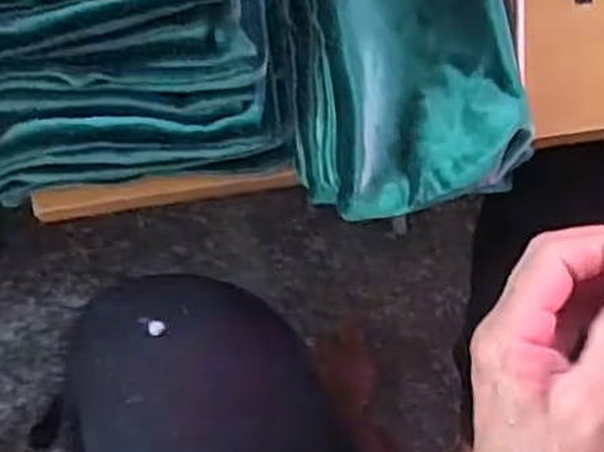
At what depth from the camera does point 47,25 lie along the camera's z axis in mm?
384

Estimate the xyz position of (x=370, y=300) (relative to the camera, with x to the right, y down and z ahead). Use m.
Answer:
(0.077, 0.083, 0.898)

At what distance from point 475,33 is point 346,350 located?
0.56m

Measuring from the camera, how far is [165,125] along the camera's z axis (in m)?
0.39

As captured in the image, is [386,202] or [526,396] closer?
[526,396]

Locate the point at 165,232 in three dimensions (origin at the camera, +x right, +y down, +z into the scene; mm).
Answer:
(-145, 10, 919)

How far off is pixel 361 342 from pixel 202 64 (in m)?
0.56

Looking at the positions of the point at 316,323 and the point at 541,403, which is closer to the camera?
the point at 541,403

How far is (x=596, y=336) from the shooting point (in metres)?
0.31

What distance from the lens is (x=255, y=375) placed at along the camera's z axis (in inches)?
15.44

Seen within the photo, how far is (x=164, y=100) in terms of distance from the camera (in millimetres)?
387

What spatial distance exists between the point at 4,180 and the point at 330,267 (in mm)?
534

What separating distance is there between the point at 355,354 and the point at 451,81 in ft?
1.83

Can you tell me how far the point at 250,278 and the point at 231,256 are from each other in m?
0.03

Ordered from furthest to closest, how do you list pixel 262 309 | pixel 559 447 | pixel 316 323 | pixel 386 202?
pixel 316 323 → pixel 262 309 → pixel 386 202 → pixel 559 447

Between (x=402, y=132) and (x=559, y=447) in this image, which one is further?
(x=402, y=132)

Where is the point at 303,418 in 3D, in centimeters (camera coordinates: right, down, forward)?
(0.1, 9.7, 40.2)

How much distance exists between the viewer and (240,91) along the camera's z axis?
14.89 inches

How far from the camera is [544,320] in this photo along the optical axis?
1.044 feet

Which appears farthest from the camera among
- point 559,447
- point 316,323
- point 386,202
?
point 316,323

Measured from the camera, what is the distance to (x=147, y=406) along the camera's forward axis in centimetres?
36.0

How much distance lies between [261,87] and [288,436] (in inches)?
6.49

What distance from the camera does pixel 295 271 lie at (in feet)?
3.00
